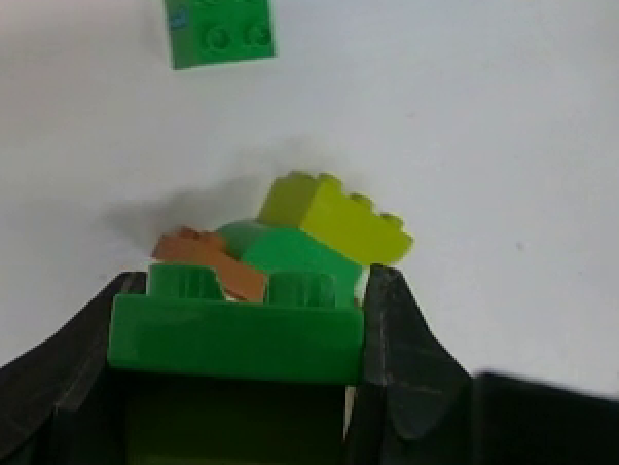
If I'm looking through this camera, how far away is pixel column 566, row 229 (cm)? ~39.7 cm
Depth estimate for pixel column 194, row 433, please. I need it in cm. ~11.3 cm
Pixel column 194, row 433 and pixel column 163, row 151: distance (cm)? ~17.8 cm
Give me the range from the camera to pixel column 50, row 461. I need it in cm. ~7.6 cm
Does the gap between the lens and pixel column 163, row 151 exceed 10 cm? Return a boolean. True
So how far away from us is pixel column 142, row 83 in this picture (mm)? ~272 mm
